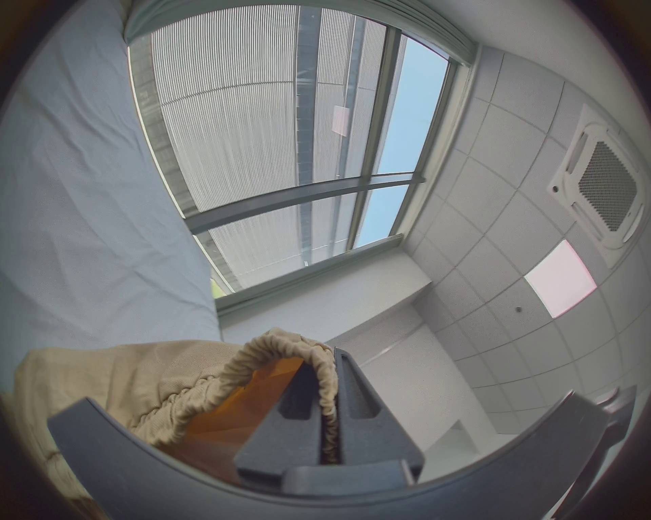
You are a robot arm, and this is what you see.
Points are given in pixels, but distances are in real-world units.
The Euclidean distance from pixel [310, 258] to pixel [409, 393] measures 2.48 m.
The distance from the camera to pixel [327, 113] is 1.06 m.
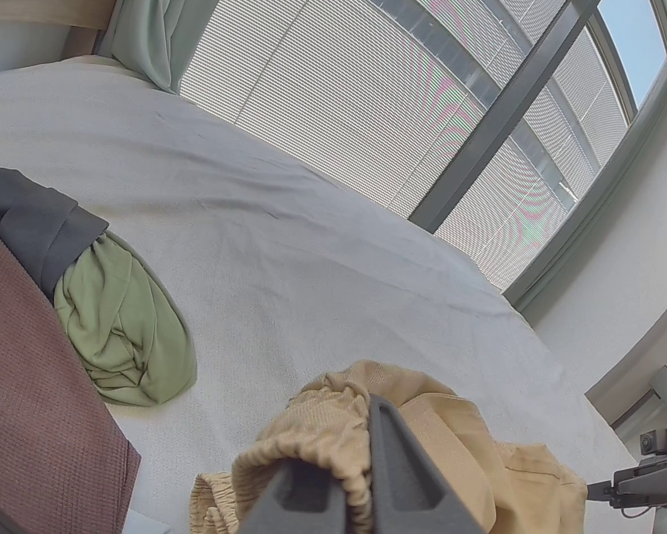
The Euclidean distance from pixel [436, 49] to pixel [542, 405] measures 1.36 m.
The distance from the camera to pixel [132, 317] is 0.19 m.
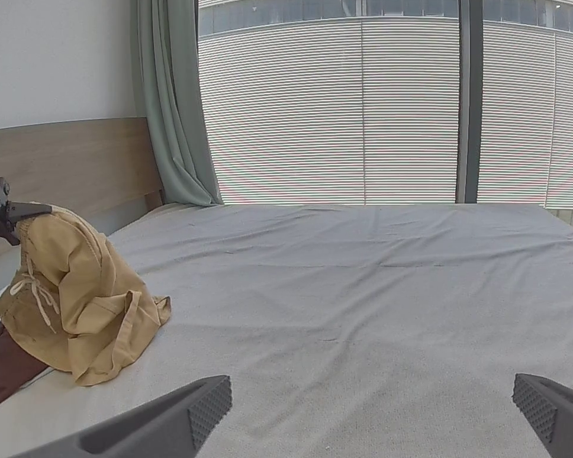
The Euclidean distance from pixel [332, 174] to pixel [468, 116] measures 0.72 m.
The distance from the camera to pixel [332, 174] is 1.54 m.
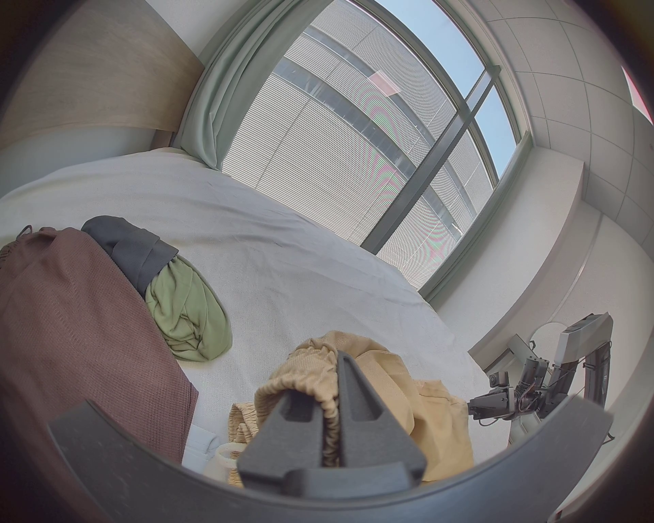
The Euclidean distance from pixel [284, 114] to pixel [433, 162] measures 1.18 m.
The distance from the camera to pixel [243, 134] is 0.83 m.
